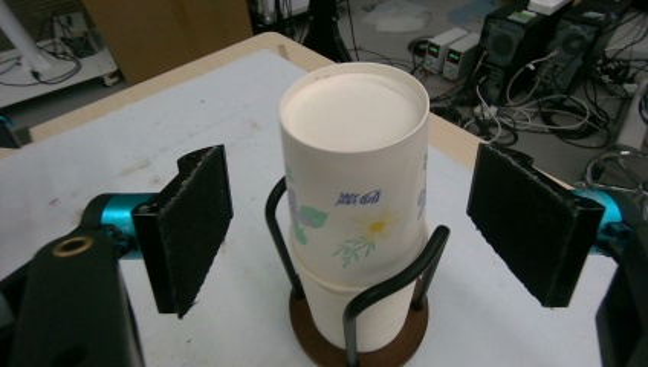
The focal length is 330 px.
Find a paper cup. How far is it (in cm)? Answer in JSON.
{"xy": [356, 106], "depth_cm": 13.0}
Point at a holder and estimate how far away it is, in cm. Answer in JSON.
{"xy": [396, 352], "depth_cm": 23.0}
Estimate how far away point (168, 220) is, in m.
0.072
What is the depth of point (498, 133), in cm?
137.8
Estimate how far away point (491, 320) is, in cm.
25.0
